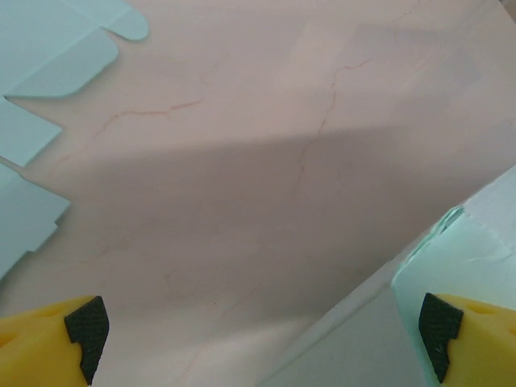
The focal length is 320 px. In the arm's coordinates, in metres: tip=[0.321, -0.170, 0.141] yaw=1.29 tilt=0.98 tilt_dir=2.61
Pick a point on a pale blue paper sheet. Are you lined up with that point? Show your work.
Pale blue paper sheet: at (56, 46)
Spot straight below the gripper: (194, 336)
Error right in the image ≈ -0.128 m
Error up in the image ≈ 0.207 m
Image right, in the arm's axes = (cos(yaw), sin(yaw)) = (cos(1.29), sin(1.29)) = (0.277, 0.961)
Image up, in the arm's axes = (-sin(yaw), cos(yaw)) = (-0.961, 0.277)
Move = error right * image right + error up * image up = -0.128 * (0.277, 0.961) + 0.207 * (-0.961, 0.277) = (-0.234, -0.066) m
Goal = tip + move = (0.321, -0.170) + (-0.234, -0.066) = (0.087, -0.236) m
Distance to move = sqrt((-0.234)^2 + (-0.066)^2) = 0.243 m
Lined up (within 0.02 m)? 0.243 >= 0.02, so no
